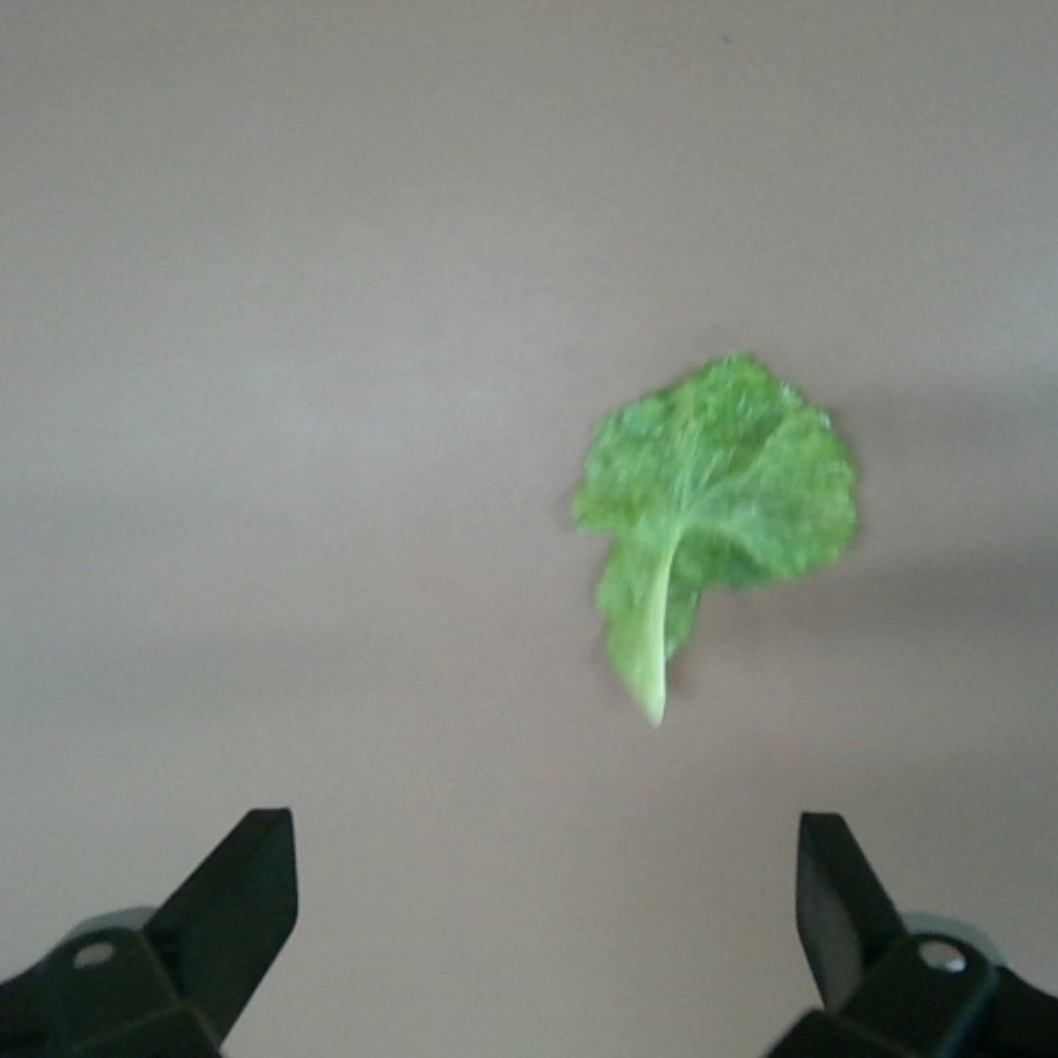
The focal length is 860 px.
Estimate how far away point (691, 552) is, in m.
0.41
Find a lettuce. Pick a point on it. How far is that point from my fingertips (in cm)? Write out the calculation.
Where the fingertips would meet: at (546, 861), depth: about 16.4 cm
Lettuce: at (715, 497), depth: about 40.3 cm
Ahead = object depth - fingertip depth = 40.3 - 16.4 = 23.9 cm
Right of the fingertips: about 6.5 cm
Down from the fingertips: about -8.2 cm
Distance = sqrt(ahead^2 + right^2 + down^2) = sqrt(23.9^2 + 6.5^2 + (-8.2)^2) = 26.1 cm
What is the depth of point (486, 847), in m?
0.46
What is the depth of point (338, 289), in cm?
42.3
